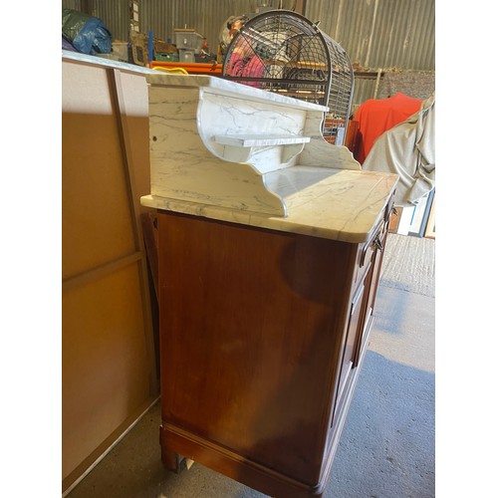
The white cloth cover lies at roughly 3.1 m from the camera.
The wooden partition panel near 104,261 lies at roughly 1.4 m from the camera.
The marble splashback lies at roughly 1.2 m from the camera.
The wire birdcage lies at roughly 2.5 m from the camera.
